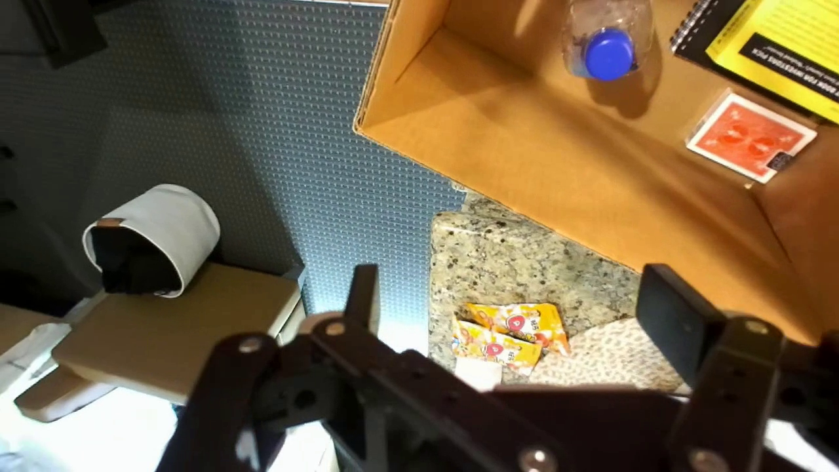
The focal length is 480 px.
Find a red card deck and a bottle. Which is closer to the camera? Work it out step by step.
Red card deck: pixel (750, 138), depth ≈ 47.1 cm
Bottle: pixel (609, 55), depth ≈ 32.1 cm
Compare the depths: 32.1 < 47.1
Closer: bottle
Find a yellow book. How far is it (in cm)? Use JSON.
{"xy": [786, 46], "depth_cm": 41.0}
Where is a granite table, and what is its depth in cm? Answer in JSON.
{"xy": [511, 243], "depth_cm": 49.8}
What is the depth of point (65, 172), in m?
1.878
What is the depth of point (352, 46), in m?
1.300
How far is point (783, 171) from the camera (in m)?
0.474
